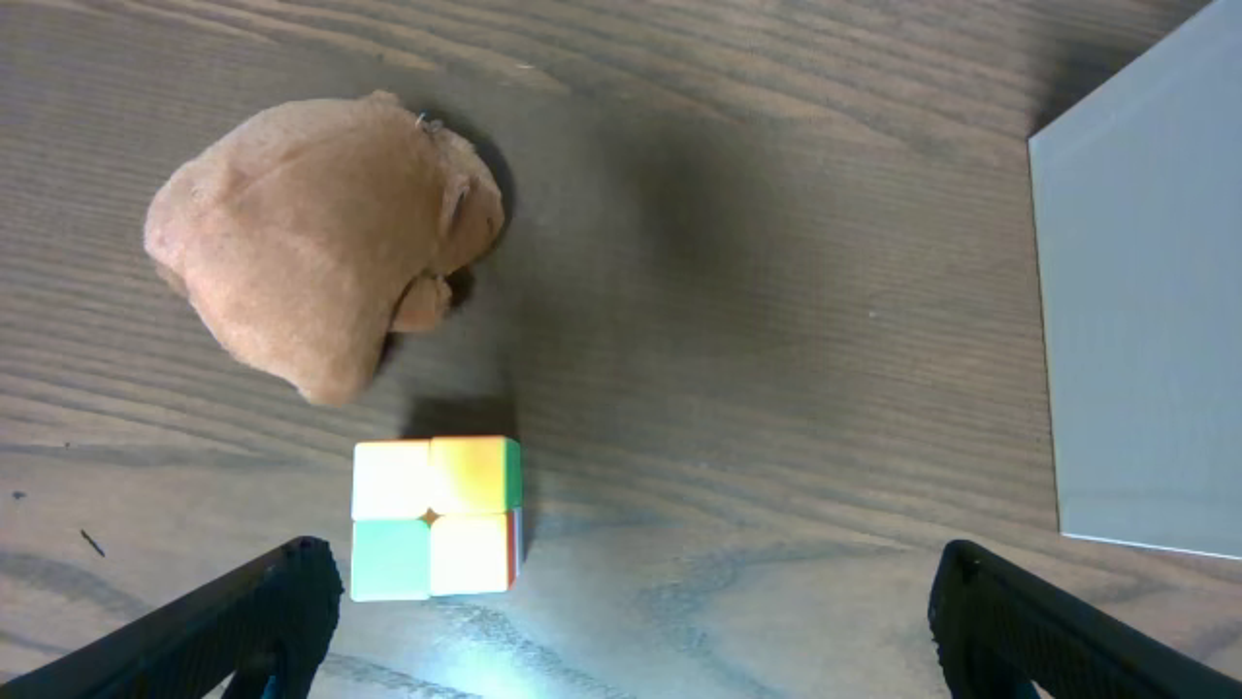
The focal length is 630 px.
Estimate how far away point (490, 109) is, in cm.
28.4
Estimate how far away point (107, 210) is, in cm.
26.4
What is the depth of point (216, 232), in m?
0.183
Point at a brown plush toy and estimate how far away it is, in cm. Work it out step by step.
Position in the image: (317, 222)
Edges: (213, 333), (437, 126)
Span in the image = √((437 - 213)² + (333 - 126)²) = 305 px
True span ≈ 9.7 cm
Distance = focal length × true span / span in the image = 630 × 9.7 / 305 = 20.0 cm
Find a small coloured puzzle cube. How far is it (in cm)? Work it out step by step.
Position in the image: (437, 486)
Edges: (436, 439), (436, 595)
Span in the image = 595 - 439 = 156 px
True span ≈ 4.8 cm
Distance = focal length × true span / span in the image = 630 × 4.8 / 156 = 19.4 cm
